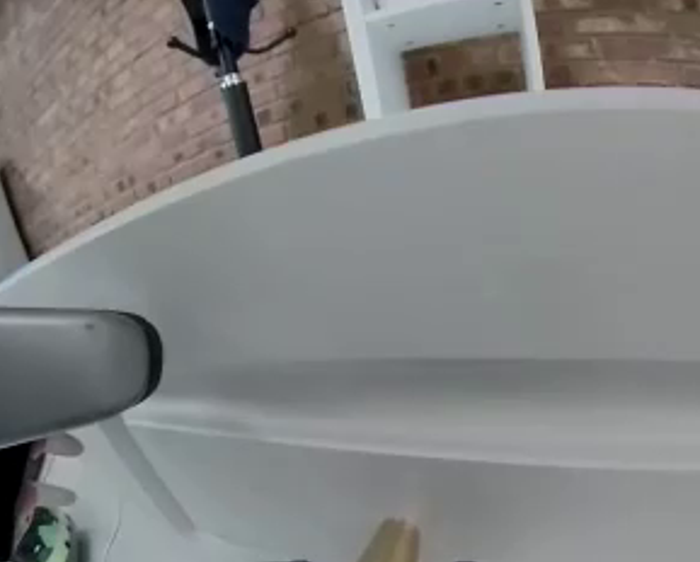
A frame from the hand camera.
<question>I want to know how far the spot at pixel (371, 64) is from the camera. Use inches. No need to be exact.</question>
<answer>25</answer>
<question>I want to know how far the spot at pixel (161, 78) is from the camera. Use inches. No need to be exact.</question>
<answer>47</answer>
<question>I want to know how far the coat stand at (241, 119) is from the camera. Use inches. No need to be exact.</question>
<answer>30</answer>
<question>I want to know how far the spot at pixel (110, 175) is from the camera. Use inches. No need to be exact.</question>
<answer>55</answer>
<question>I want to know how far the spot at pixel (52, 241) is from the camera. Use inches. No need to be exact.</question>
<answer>68</answer>
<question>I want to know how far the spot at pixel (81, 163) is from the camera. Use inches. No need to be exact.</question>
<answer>57</answer>
